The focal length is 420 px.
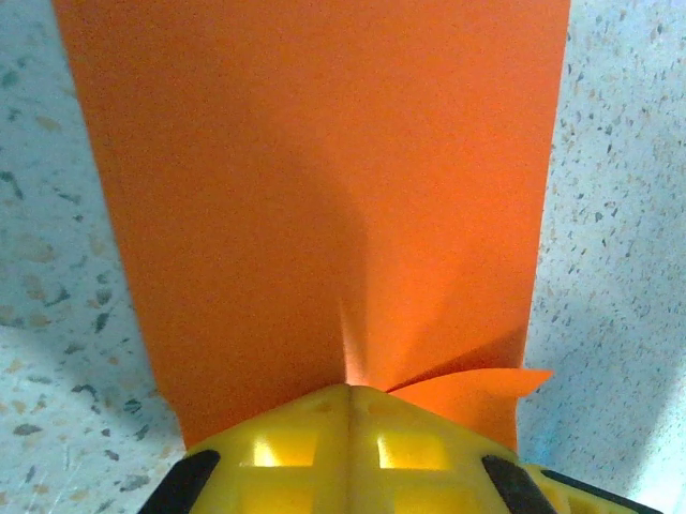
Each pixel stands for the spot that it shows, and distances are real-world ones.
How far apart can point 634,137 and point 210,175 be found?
0.130 metres

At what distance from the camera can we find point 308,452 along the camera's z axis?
0.237ft

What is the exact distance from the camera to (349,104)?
0.072 meters

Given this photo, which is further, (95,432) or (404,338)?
(404,338)

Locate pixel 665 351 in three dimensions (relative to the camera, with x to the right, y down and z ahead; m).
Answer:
(0.159, 0.047, 0.204)

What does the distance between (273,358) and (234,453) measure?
0.019 metres

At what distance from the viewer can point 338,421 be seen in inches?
2.88

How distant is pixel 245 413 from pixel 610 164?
0.124 m

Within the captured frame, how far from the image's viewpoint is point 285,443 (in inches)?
2.82

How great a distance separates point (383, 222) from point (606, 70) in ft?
0.264

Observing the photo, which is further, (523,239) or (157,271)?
(523,239)

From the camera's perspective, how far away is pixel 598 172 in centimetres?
12.3

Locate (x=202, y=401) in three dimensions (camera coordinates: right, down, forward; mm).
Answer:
(-25, 25, 73)

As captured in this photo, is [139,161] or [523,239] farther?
[523,239]

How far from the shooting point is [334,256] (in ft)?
0.259

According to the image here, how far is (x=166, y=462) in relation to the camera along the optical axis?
7.4 centimetres

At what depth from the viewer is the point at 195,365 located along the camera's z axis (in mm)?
70
